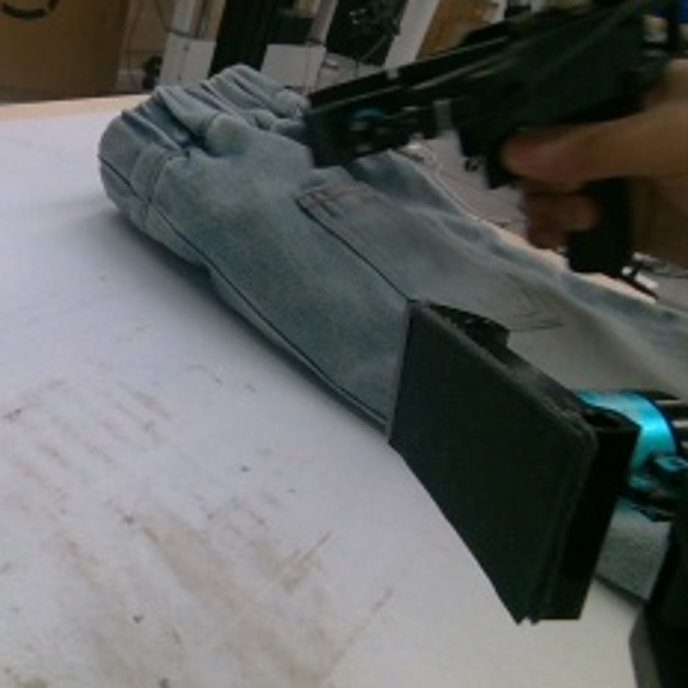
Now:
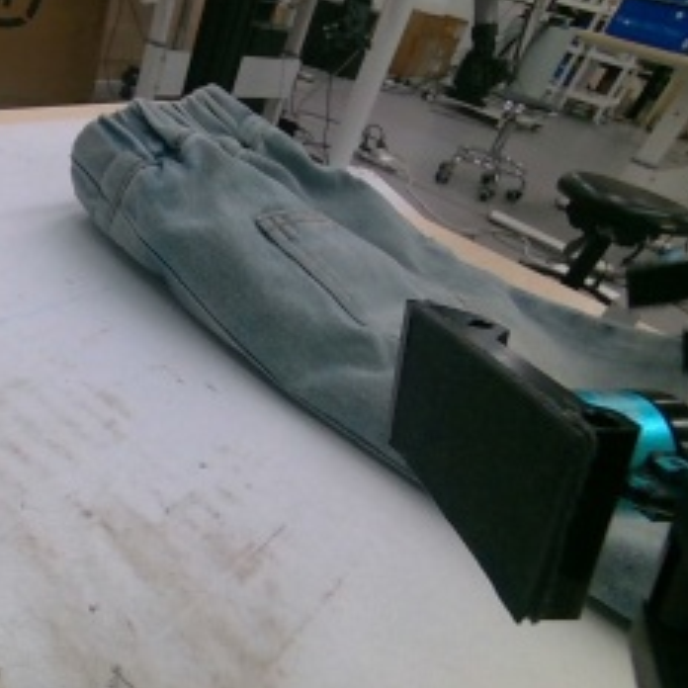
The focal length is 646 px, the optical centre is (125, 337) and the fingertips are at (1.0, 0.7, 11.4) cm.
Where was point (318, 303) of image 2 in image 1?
[365, 287]
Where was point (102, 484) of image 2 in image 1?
[143, 489]
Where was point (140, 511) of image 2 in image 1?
[183, 517]
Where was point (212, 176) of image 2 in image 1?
[245, 154]
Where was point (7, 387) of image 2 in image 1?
[43, 388]
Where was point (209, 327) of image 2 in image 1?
[251, 322]
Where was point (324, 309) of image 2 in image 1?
[371, 293]
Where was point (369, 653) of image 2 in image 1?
[423, 667]
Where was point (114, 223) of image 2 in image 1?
[148, 219]
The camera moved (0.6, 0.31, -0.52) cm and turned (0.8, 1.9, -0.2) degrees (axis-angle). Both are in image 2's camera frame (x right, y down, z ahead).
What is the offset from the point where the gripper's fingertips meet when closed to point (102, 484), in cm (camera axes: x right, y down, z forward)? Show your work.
Match in image 1: (143, 489)
Lens distortion: small
With the camera's turn undone = (143, 489) rotated by (-0.8, -1.9, 0.2) degrees = (121, 499)
Disparity in x = 121 - 102 = 19 px
Pixels from centre = 121 - 125 = -4 px
Depth = (focal length · move right - pixels from centre · move ahead) / disparity = (646 · 0.6 - (-4) · (-0.52)) / 19 = (387.6 - 2.08) / 19 = 385.52 / 19 = 20.3 cm
Right of the camera = (x - centre x) · depth / focal length = (102 - 125) · 20.3 / 646 = -0.7 cm
Down from the camera = (y - centre y) · depth / focal length = (484 - 337) · 20.3 / 646 = 4.6 cm
From the fingertips = (right, down, depth) - fingertips = (-0.7, 4.6, 20.3) - (1.0, 0.7, 11.4) = (-1.7, 3.9, 8.9) cm
If I closed now, would that point be between the fingertips? no
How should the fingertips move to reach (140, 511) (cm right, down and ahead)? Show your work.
Match in image 1: (183, 517)
Lens distortion: small
With the camera's turn undone = (183, 517) rotated by (-0.8, -1.9, 0.2) degrees = (161, 526)
Disparity in x = 161 - 140 = 21 px
Pixels from centre = 161 - 125 = 36 px
Depth = (focal length · move right - pixels from centre · move ahead) / disparity = (646 · 0.6 - 36 · (-0.52)) / 21 = (387.6 - (-18.72)) / 21 = 406.32 / 21 = 19.3 cm
Right of the camera = (x - centre x) · depth / focal length = (140 - 125) · 19.3 / 646 = 0.4 cm
Down from the camera = (y - centre y) · depth / focal length = (511 - 337) · 19.3 / 646 = 5.2 cm
From the fingertips = (right, down, depth) - fingertips = (0.4, 5.2, 19.3) - (1.0, 0.7, 11.4) = (-0.6, 4.5, 7.9) cm
If I closed now, would that point be between the fingertips? no
